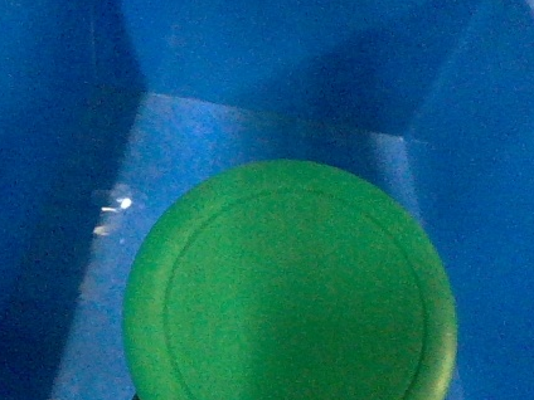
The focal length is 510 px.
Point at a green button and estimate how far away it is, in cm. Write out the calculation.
Pixel: (289, 325)
Edges: (124, 319), (457, 336)
Size in pixels = √((457 − 124)² + (336 − 319)²) = 333 px
True size ≈ 4.3 cm
Distance from the camera = focal length × true size / size in pixels = 510 × 4.3 / 333 = 6.6 cm
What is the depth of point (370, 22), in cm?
42.3
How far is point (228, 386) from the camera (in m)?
0.06
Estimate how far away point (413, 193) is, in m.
0.46
